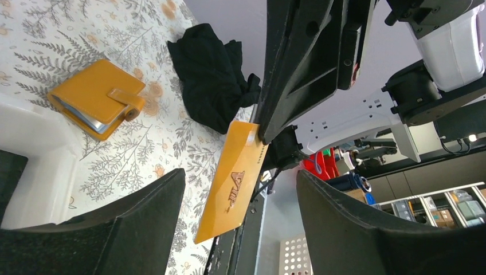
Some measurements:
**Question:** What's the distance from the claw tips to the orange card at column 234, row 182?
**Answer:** 0.9 in.

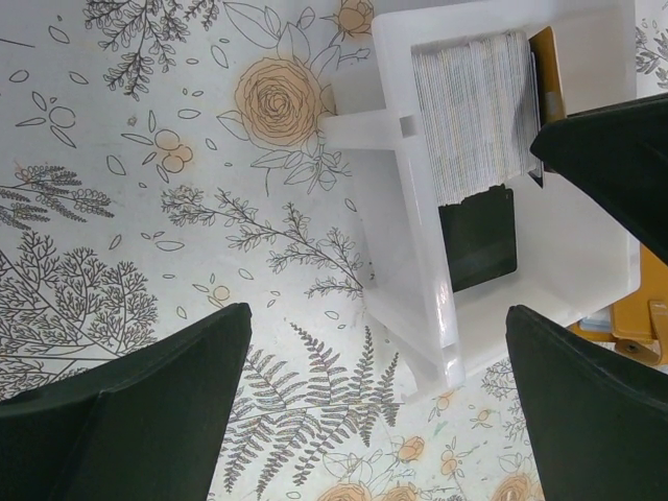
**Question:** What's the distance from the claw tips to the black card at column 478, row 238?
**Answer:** 5.2 in.

